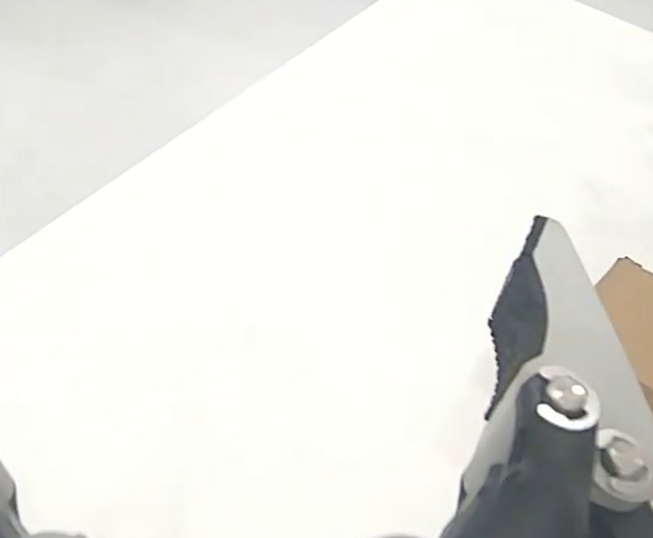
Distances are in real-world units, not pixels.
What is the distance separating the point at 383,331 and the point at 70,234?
217 millimetres

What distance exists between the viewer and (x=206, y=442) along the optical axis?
1.066 feet

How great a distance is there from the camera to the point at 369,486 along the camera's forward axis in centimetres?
33.4

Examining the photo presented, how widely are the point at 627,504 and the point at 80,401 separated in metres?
0.293

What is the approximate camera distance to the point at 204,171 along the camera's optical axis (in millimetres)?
451

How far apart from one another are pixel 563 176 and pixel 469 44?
0.664 feet

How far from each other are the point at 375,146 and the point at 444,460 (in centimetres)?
26.2

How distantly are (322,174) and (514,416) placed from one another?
0.400 meters

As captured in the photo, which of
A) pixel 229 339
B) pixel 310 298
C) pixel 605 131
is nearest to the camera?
pixel 229 339

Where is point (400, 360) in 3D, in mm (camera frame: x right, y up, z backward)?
(45, -56, -388)

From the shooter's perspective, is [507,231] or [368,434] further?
[507,231]

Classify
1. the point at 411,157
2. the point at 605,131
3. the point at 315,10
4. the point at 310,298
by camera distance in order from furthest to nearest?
the point at 315,10
the point at 605,131
the point at 411,157
the point at 310,298

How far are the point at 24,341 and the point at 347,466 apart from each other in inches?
7.66

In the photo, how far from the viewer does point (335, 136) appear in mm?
509

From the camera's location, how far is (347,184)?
47.5cm

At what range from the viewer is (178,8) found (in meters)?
1.738

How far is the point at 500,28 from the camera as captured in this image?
0.684 meters

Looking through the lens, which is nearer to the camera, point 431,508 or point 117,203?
point 431,508

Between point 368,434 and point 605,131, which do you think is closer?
point 368,434

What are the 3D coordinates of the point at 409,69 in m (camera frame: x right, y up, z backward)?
(0.084, 0.200, -0.597)

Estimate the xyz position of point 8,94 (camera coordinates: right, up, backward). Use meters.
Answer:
(-0.790, 0.431, -1.349)

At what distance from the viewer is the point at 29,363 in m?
0.324

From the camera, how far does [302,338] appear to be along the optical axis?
38.0 cm
